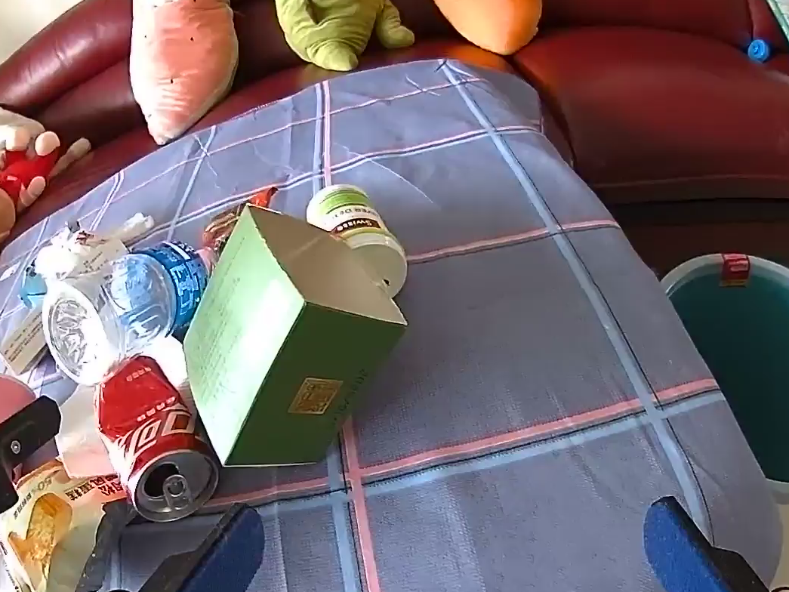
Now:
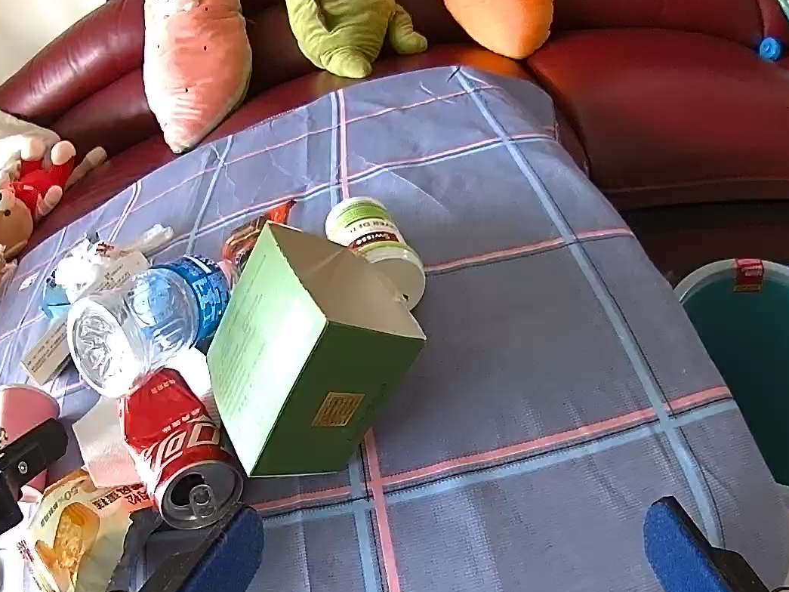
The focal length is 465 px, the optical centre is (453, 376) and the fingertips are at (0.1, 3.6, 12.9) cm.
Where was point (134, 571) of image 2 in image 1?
[109, 564]
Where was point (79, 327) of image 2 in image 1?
[55, 312]
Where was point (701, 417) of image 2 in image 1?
[688, 409]
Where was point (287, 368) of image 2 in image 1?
[264, 352]
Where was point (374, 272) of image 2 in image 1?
[354, 257]
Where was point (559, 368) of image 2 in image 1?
[543, 358]
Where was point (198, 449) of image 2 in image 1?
[172, 438]
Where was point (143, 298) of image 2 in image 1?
[121, 284]
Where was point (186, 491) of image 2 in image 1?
[159, 482]
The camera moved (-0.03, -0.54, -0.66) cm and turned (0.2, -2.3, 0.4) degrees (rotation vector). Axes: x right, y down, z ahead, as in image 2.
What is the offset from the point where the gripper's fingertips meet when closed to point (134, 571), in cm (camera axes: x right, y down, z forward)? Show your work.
Same point in image 1: (109, 564)
Lens distortion: too large to triangulate
Estimated depth ≈ 22.4 cm
Right of the camera ≈ -20.2 cm
Down from the camera ≈ 12.4 cm
Offset = (right, down, depth) - fingertips = (-20.2, 12.4, 22.4) - (0.1, 3.6, 12.9) = (-20.3, 8.8, 9.5) cm
If I closed now, would that point be between the fingertips? no
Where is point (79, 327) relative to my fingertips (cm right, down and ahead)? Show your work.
Same point in image 1: (55, 312)
Lens distortion: too large to triangulate
Estimated depth ≈ 20.7 cm
Right of the camera ≈ -22.1 cm
Down from the camera ≈ -2.9 cm
Offset = (right, down, depth) - fingertips = (-22.1, -2.9, 20.7) - (0.1, 3.6, 12.9) = (-22.2, -6.5, 7.8) cm
If I closed now, would that point be between the fingertips? no
